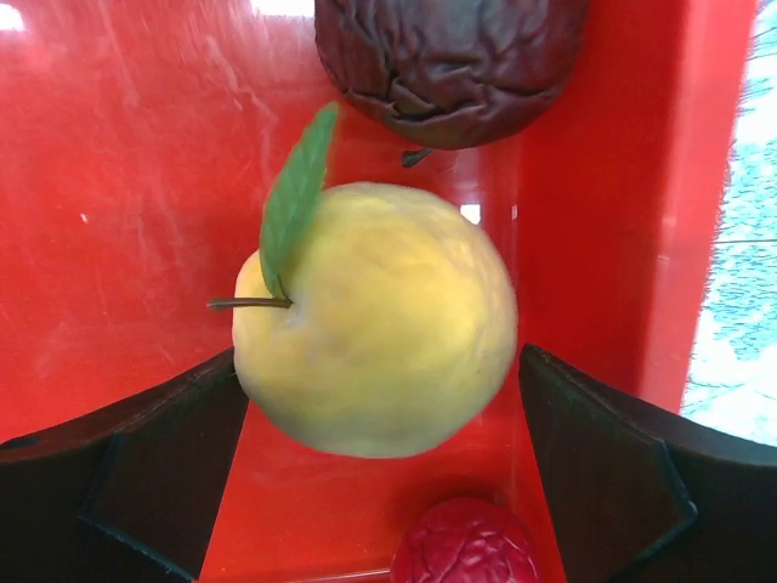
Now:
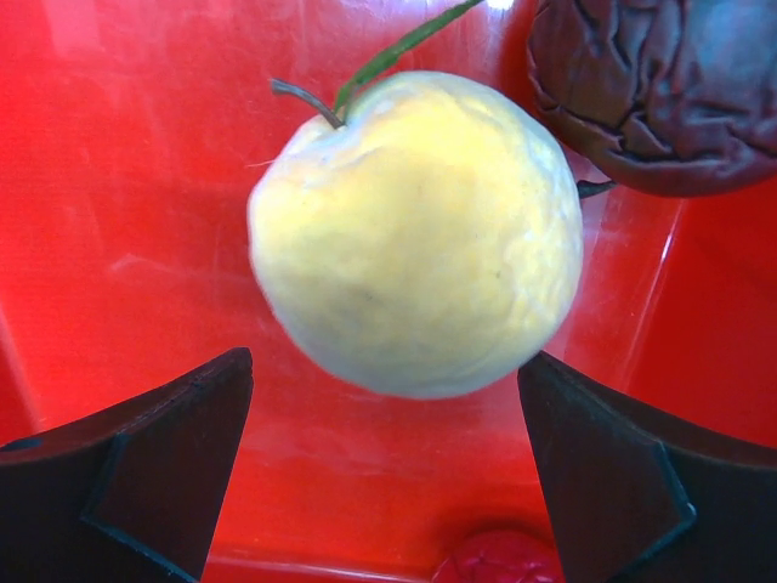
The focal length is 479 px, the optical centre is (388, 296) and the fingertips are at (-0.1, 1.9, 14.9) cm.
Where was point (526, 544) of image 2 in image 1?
[469, 505]
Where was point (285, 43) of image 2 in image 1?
[111, 80]
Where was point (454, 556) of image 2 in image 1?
[407, 534]
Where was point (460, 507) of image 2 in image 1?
[407, 486]
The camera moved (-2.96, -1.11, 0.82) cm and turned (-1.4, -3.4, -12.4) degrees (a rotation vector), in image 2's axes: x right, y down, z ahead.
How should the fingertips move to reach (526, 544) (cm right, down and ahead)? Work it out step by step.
Same point in image 1: (469, 505)
Lens distortion: small
With the camera's turn undone = (469, 505) rotated by (1.4, 3.4, 12.4) degrees = (452, 509)
Parallax in x = 452 - 526 = -74 px
Pixels from centre = 452 - 388 = 64 px
Depth = (focal length · move right - pixels from centre · move ahead) / parallax = (479 · (-2.96) - 64 · 0.82) / (-74) = (-1417.84 - 52.48) / (-74) = -1470.32 / (-74) = 19.9 cm
Right of the camera = (x - centre x) · depth / focal length = (526 - 388) · 19.9 / 479 = 5.7 cm
Down from the camera = (y - centre y) · depth / focal length = (544 - 296) · 19.9 / 479 = 10.3 cm
Offset = (right, down, depth) - fingertips = (5.7, 10.3, 19.9) - (-0.1, 1.9, 14.9) = (5.8, 8.4, 5.0) cm
Is that point where the fingertips would close? no
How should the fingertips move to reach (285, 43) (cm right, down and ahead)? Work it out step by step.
Same point in image 1: (111, 80)
Lens distortion: small
With the camera's turn undone = (111, 80) rotated by (1.4, 3.4, 12.4) degrees = (197, 21)
Parallax in x = 197 - 285 = -88 px
Pixels from centre = 197 - 388 = -191 px
Depth = (focal length · move right - pixels from centre · move ahead) / parallax = (479 · (-2.96) - (-191) · 0.82) / (-88) = (-1417.84 - (-156.62)) / (-88) = -1261.22 / (-88) = 14.3 cm
Right of the camera = (x - centre x) · depth / focal length = (285 - 388) · 14.3 / 479 = -3.1 cm
Down from the camera = (y - centre y) · depth / focal length = (43 - 296) · 14.3 / 479 = -7.6 cm
Offset = (right, down, depth) - fingertips = (-3.1, -7.6, 14.3) - (-0.1, 1.9, 14.9) = (-3.0, -9.5, -0.6) cm
Is that point where the fingertips would close? no
